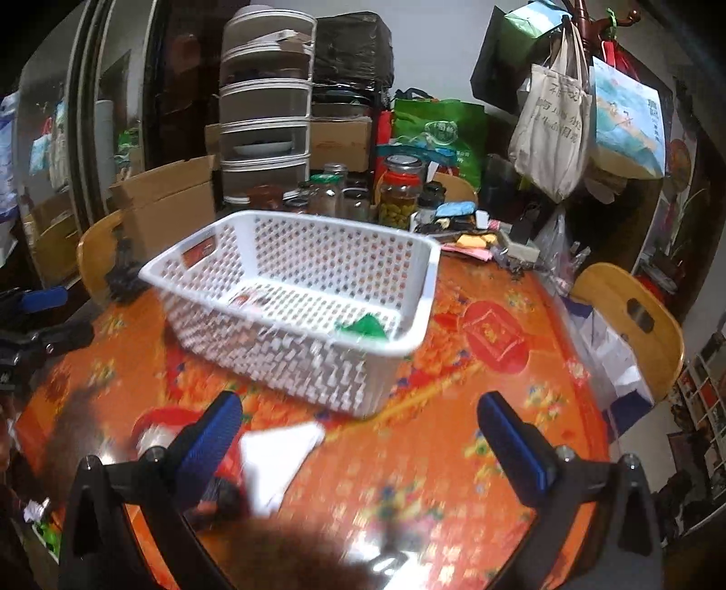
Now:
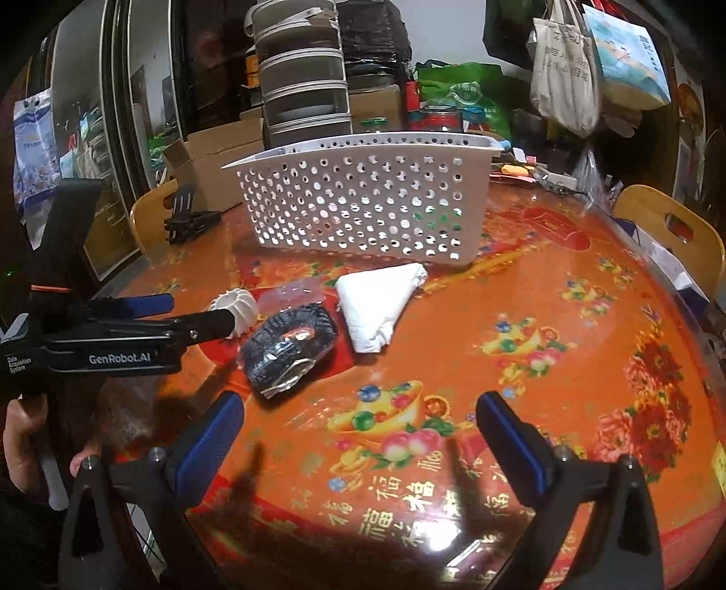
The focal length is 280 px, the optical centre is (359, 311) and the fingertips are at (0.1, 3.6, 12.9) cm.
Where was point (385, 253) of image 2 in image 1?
[294, 391]
